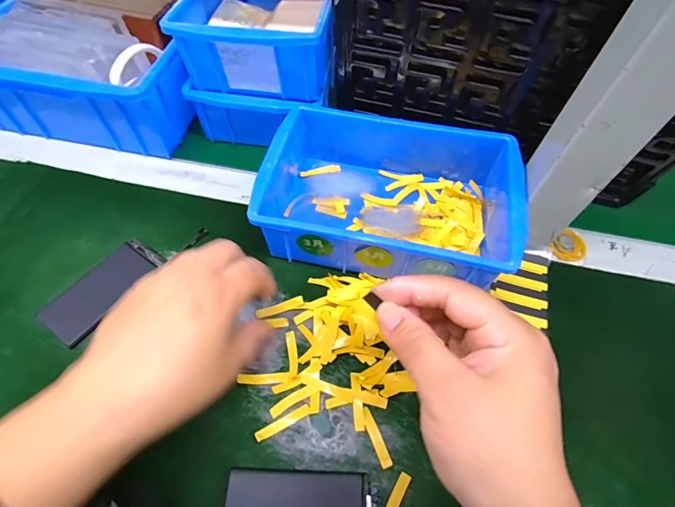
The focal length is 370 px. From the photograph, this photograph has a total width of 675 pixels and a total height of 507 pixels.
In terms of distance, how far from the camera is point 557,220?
0.29 meters

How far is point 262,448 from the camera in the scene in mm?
246

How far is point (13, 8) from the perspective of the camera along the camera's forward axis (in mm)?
377

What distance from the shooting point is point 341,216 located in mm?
340

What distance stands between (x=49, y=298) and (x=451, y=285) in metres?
0.31

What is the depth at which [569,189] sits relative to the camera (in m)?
0.26

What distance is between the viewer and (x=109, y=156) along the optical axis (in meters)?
0.38

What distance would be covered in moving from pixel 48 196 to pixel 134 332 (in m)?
0.25

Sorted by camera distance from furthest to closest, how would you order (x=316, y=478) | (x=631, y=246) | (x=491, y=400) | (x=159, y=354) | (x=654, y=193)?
(x=654, y=193), (x=631, y=246), (x=316, y=478), (x=159, y=354), (x=491, y=400)

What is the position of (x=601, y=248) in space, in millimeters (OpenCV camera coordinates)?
(241, -4, 340)

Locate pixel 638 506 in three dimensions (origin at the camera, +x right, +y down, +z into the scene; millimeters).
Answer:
(188, 158, 233)

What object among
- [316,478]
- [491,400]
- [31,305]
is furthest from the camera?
[31,305]

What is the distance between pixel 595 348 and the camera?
422mm

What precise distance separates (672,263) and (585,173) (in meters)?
0.17

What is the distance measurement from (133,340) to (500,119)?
31.1 cm

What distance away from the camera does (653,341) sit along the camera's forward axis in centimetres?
37.3

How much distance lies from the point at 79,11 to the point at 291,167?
279 mm

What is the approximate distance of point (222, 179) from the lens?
0.37 meters

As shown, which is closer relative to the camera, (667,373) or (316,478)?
(316,478)

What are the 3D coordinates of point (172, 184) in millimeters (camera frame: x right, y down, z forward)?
(-163, -68, 368)

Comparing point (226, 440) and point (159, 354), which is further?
point (226, 440)

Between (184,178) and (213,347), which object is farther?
(184,178)

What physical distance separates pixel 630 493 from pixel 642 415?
5.55 inches
